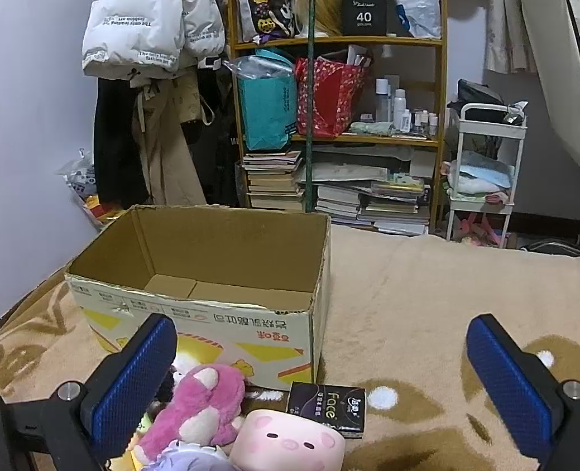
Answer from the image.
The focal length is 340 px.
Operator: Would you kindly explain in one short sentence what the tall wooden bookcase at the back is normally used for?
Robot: It is normally used for storing books and other household items.
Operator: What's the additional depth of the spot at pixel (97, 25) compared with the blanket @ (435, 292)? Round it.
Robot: 27 cm
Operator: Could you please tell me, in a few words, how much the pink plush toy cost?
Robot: Can't tell from the photo.
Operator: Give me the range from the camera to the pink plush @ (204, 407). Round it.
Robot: 24 cm
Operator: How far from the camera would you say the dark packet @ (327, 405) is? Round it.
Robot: 26 cm
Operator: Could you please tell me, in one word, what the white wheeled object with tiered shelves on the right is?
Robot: Cart
